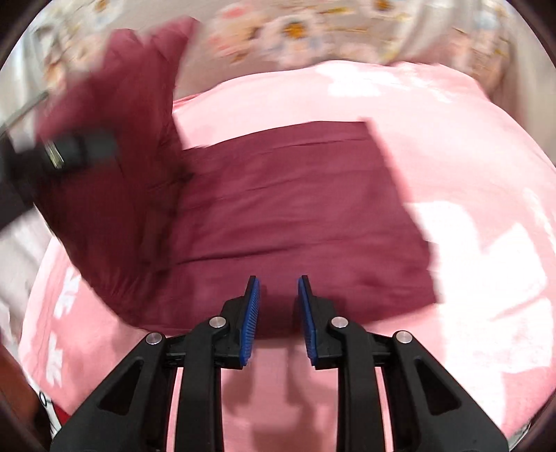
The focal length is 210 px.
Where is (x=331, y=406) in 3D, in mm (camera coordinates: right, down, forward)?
(45, 150, 127)

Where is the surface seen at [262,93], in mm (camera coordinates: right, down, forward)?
(-39, -342, 476)

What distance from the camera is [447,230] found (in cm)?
19.1

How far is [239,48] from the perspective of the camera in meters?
0.480

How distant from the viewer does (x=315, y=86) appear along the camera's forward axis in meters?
0.452

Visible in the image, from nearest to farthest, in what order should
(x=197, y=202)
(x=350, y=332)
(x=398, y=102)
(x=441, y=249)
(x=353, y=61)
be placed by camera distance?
(x=350, y=332), (x=441, y=249), (x=197, y=202), (x=398, y=102), (x=353, y=61)

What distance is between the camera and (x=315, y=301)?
0.299 feet

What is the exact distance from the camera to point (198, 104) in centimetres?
55.4

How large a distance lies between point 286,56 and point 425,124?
0.491 metres

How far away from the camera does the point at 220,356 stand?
0.062 metres

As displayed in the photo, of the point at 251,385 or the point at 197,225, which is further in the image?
the point at 197,225

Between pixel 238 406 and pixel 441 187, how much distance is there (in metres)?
0.340

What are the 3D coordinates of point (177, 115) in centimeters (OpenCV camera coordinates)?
(-31.7, -35.1, 56.4)

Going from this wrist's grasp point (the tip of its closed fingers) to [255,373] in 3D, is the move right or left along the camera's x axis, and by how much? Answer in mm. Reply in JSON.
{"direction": "left", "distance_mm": 21}

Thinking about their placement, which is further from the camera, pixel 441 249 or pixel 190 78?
pixel 190 78

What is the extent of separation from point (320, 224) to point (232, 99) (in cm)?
48.1

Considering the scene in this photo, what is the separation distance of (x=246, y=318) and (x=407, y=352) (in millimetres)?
65

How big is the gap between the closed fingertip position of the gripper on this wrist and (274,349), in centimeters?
8.0

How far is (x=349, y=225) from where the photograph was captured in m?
0.191

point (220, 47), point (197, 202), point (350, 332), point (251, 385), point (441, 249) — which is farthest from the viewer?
point (220, 47)

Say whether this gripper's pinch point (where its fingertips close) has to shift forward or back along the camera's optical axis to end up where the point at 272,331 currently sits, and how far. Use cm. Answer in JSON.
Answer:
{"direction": "forward", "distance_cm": 3.8}

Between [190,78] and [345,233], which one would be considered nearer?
[345,233]

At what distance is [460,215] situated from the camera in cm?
19.5

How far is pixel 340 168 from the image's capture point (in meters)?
0.231

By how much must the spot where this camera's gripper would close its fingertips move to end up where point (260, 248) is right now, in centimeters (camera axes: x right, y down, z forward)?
(-1.7, -1.6, 6.4)

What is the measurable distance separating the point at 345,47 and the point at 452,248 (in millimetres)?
677

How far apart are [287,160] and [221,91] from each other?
479 mm
